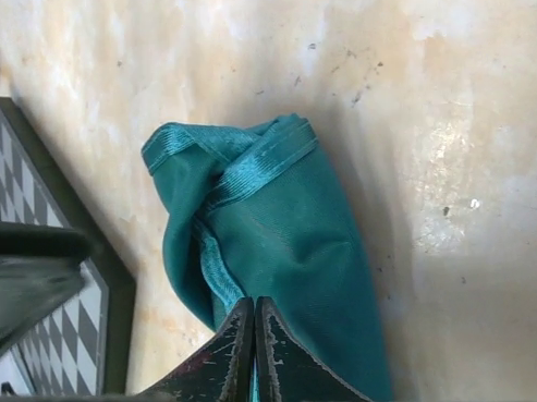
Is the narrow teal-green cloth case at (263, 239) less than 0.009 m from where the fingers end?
no
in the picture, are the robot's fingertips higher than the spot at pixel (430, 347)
yes
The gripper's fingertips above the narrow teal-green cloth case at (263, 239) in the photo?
no
